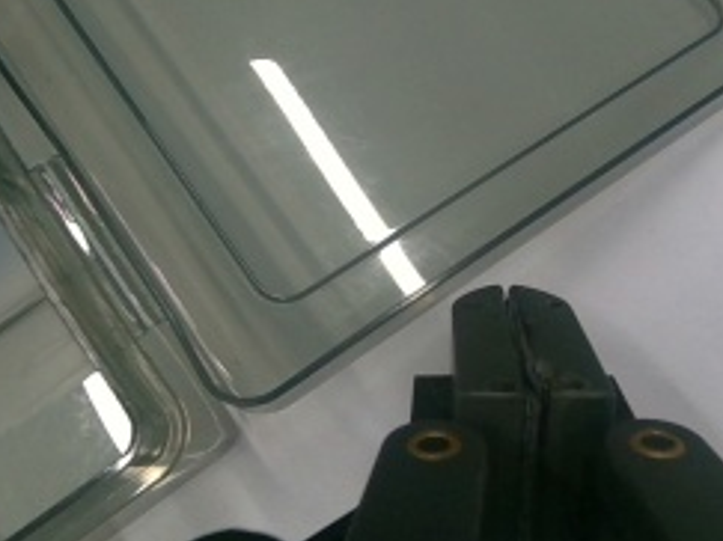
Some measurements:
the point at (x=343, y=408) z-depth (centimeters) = 12.3
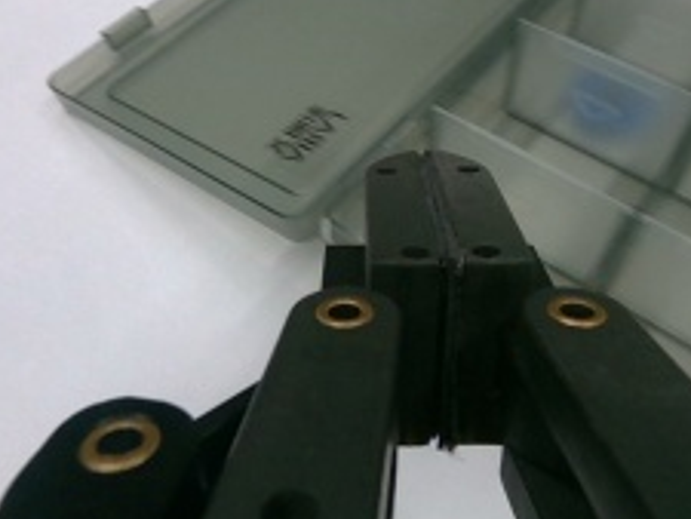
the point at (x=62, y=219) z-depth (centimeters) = 23.1
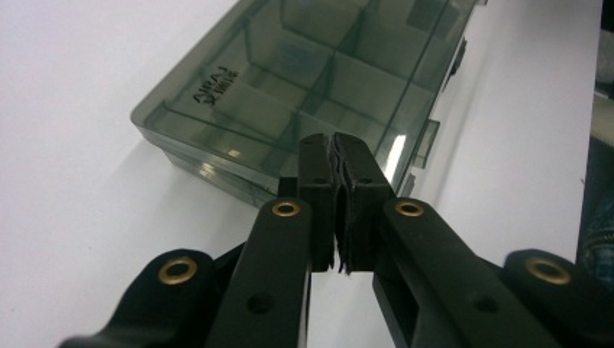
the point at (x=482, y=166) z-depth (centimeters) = 21.4
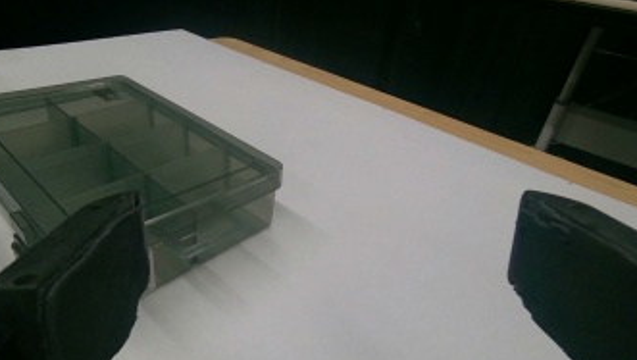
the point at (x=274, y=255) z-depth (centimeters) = 25.8
